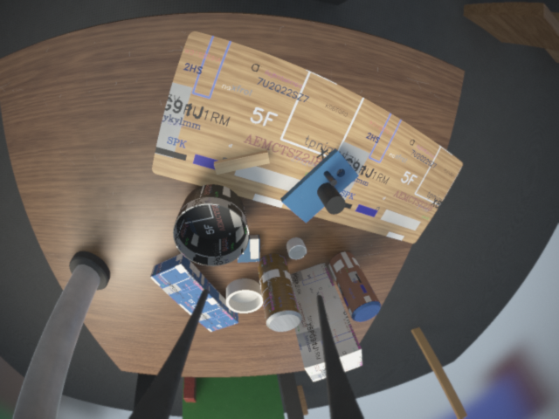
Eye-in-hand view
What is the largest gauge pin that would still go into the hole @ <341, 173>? Around 14 millimetres
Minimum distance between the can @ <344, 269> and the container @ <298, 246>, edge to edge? Around 68 millimetres
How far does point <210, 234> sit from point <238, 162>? Around 131 millimetres
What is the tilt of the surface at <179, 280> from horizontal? Around 0°
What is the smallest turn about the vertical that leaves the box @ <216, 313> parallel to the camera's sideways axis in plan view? Around 67°
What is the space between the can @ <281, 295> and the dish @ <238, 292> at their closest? Around 28 millimetres
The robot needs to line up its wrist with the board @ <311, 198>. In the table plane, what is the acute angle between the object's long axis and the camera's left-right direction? Around 44°
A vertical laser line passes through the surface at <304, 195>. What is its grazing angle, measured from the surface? Around 90°
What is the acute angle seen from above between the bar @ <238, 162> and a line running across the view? Around 8°
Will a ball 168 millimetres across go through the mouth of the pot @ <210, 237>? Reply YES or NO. NO
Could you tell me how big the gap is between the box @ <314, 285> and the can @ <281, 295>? Around 17 millimetres
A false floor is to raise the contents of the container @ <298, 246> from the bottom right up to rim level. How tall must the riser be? Around 18 millimetres
